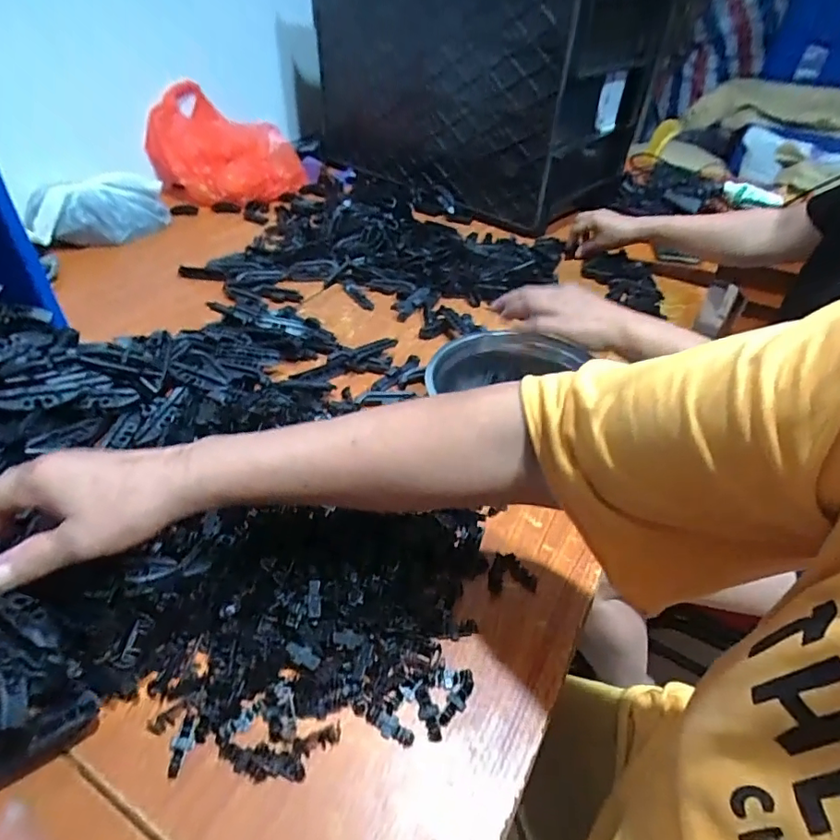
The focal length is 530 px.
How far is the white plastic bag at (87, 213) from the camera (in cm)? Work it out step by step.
Endpoints: (24, 227), (163, 201)
Real size ≈ 23.4 cm
Apparent size = √((163 - 24)² + (227 - 201)²) = 141 px
Depth = focal length × real size / apparent size = 530 × 23.4 / 141 = 88.0 cm
